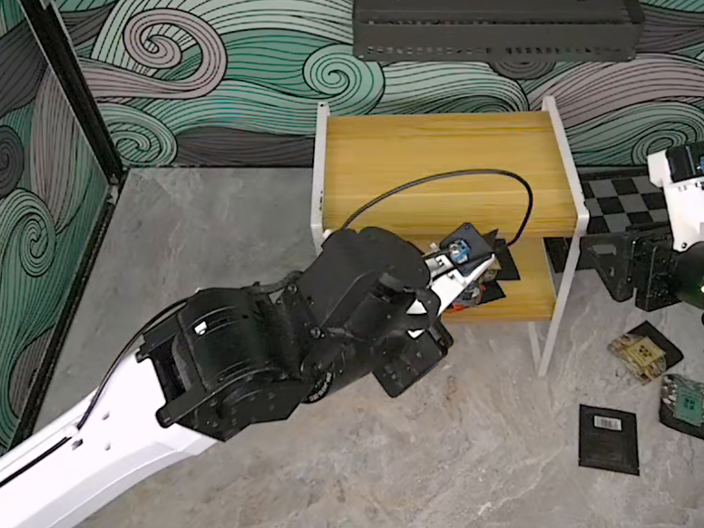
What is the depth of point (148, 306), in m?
1.043
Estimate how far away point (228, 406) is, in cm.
38.0
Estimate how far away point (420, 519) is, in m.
0.838
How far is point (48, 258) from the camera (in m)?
1.062
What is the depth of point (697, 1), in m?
1.025
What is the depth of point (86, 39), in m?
1.077
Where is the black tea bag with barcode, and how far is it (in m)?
(608, 438), 0.904 m
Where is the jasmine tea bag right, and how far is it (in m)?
(689, 406), 0.929 m
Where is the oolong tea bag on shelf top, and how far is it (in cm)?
(639, 356), 97.6 cm
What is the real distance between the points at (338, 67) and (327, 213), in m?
0.475
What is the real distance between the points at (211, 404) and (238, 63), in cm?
84.6
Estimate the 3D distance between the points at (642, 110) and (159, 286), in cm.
88.8
